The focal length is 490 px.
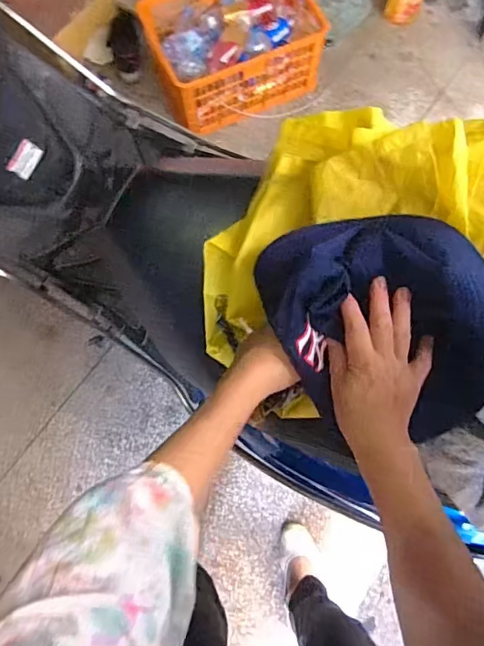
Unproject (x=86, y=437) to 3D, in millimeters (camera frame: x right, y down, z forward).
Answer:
(-395, 288, 1274)

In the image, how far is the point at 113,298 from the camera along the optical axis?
3.569ft

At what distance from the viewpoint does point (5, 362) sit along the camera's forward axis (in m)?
1.341

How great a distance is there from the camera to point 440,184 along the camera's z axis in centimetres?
47.1

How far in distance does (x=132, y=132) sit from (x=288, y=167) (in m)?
0.619

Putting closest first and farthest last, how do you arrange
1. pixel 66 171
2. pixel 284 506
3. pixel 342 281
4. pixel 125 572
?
pixel 125 572 → pixel 342 281 → pixel 66 171 → pixel 284 506

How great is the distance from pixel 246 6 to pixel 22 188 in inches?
31.92

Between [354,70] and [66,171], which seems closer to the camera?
[66,171]

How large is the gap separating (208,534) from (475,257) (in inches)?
38.39

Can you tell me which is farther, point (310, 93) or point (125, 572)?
point (310, 93)

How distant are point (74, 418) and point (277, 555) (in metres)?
0.606

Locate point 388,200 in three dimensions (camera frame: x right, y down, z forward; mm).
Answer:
(155, -130, 503)

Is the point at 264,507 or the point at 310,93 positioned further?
the point at 310,93

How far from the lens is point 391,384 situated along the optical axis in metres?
0.440

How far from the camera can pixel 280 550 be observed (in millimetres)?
1179

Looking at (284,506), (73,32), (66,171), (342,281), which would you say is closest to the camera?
(342,281)

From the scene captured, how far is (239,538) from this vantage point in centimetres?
120.8

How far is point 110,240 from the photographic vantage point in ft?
3.577

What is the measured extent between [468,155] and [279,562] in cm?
101.1

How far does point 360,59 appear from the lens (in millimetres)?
1483

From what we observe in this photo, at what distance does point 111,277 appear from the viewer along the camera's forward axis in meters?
1.085

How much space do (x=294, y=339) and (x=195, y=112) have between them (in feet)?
3.573

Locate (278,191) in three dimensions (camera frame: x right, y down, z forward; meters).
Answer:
(0.043, -0.158, 0.567)
